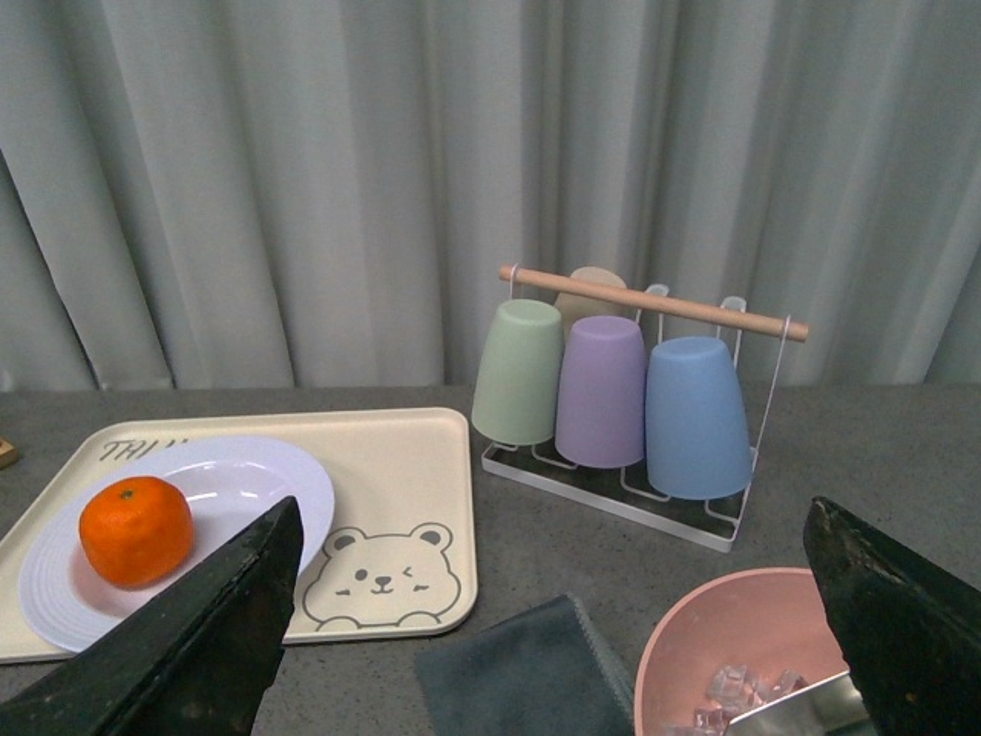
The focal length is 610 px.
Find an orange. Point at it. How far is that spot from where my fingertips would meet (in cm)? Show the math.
Where the fingertips would meet: pixel (539, 512), depth ≈ 10.0 cm
Orange: pixel (135, 531), depth ≈ 43.1 cm
Forward = object depth − fingertip depth = 43.1 − 10.0 = 33.1 cm
Right of the fingertips ≈ -26.2 cm
Down from the fingertips ≈ 8.9 cm
Straight-line distance = √(forward² + right² + down²) = √(33.1² + (-26.2)² + 8.9²) = 43.1 cm
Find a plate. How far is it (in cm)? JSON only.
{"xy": [269, 483], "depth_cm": 54.1}
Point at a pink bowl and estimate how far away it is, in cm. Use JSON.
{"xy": [751, 652], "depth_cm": 35.8}
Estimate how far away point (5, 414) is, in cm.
67.2
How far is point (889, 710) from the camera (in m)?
0.082
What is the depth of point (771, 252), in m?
0.687
